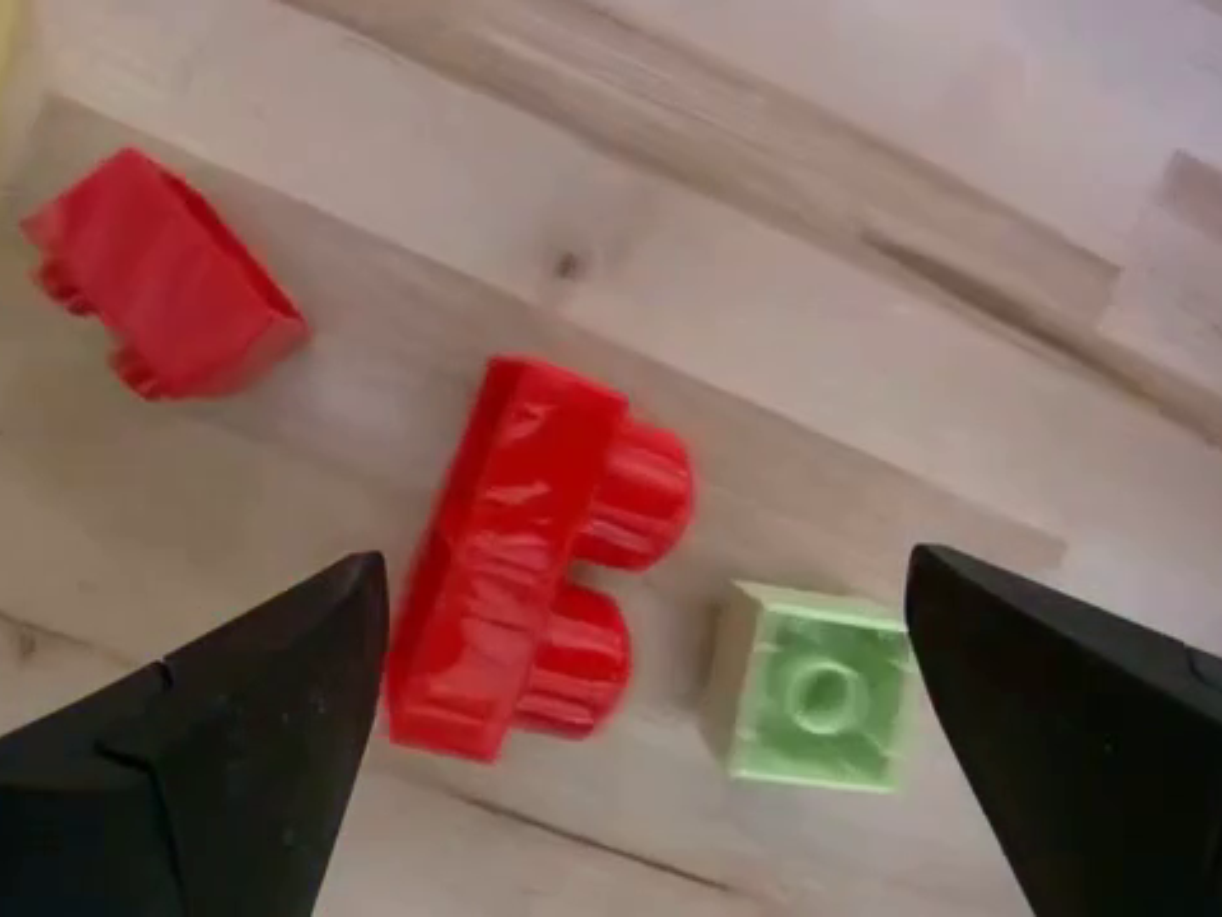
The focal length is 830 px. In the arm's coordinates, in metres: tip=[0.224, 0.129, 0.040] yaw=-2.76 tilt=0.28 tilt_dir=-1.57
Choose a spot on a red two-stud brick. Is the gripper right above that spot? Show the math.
Red two-stud brick: at (530, 599)
Going straight down, the gripper lands at: (631, 545)
Offset right in the picture ≈ -0.018 m
Offset up in the picture ≈ -0.007 m
Picture right, in the arm's axes = (cos(yaw), sin(yaw)) = (cos(-2.76), sin(-2.76)) = (-0.928, -0.372)
Picture up, in the arm's axes = (-sin(yaw), cos(yaw)) = (0.372, -0.928)
Move = offset right × picture right + offset up × picture up = -0.018 × (-0.928, -0.372) + (-0.007) × (0.372, -0.928) = (0.014, 0.013) m
Target = tip + move = (0.224, 0.129) + (0.014, 0.013) = (0.238, 0.142) m
Distance to move = √(0.014² + 0.013²) = 0.019 m
Lined up (within 0.02 m)? 0.019 < 0.02, so yes
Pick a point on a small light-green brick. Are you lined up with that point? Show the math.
Small light-green brick: at (821, 686)
Going straight down, the gripper lands at: (631, 545)
Offset right in the picture ≈ 0.036 m
Offset up in the picture ≈ -0.028 m
Picture right, in the arm's axes = (cos(yaw), sin(yaw)) = (cos(-2.76), sin(-2.76)) = (-0.928, -0.372)
Picture up, in the arm's axes = (-sin(yaw), cos(yaw)) = (0.372, -0.928)
Move = offset right × picture right + offset up × picture up = 0.036 × (-0.928, -0.372) + (-0.028) × (0.372, -0.928) = (-0.044, 0.013) m
Target = tip + move = (0.224, 0.129) + (-0.044, 0.013) = (0.180, 0.142) m
Distance to move = √((-0.044)² + 0.013²) = 0.046 m
Lined up (within 0.02 m)? 0.046 ≥ 0.02, so no
